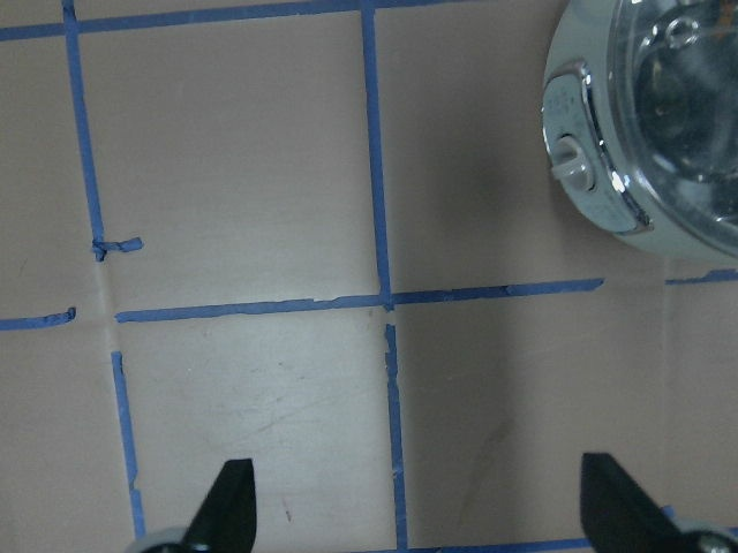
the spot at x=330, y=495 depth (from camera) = 0.487 m
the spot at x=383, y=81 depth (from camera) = 0.435 m
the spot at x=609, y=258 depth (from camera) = 0.453 m
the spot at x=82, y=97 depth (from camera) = 0.440 m
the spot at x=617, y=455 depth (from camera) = 0.477 m
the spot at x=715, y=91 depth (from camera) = 0.381 m
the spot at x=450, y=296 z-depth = 0.460 m
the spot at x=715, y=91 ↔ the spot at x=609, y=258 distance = 0.145 m
